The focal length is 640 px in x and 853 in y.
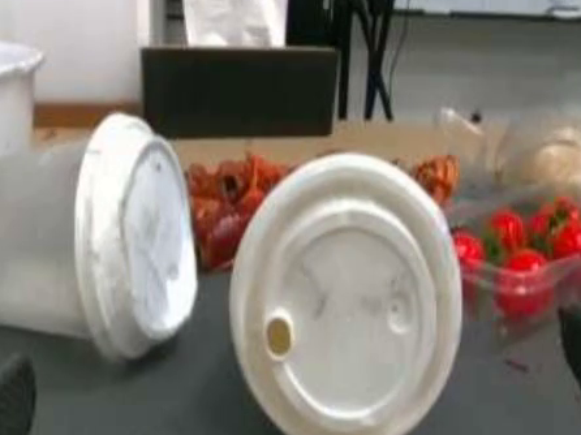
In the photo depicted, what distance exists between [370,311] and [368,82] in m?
2.260

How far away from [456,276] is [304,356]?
6.1 cm

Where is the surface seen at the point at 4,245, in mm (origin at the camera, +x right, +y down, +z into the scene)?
(-134, 10, 286)

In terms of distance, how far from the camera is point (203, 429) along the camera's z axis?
271mm

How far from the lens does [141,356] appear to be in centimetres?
30.5

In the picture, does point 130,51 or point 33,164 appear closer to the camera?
point 33,164

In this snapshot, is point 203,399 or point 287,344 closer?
point 287,344

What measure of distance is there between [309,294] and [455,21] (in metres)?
2.753

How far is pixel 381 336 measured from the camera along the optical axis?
0.238 metres

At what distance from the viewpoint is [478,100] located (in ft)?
10.021

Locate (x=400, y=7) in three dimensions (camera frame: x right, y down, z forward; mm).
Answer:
(446, -645, 2729)

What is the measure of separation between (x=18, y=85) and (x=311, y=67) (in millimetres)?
402

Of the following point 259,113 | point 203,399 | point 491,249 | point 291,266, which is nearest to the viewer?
point 291,266

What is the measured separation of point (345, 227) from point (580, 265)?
0.660ft

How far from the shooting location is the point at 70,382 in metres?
0.294

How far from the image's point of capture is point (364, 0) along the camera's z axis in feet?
6.999

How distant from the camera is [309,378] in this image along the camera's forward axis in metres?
0.239

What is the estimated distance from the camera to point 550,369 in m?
0.331

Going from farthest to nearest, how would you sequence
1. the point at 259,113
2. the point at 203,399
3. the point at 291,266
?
1. the point at 259,113
2. the point at 203,399
3. the point at 291,266

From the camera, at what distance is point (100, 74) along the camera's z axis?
0.786m

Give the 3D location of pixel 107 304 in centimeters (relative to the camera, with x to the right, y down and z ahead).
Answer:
(-8.1, 2.9, 27.1)

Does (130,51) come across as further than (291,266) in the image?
Yes

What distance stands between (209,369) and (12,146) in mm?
213
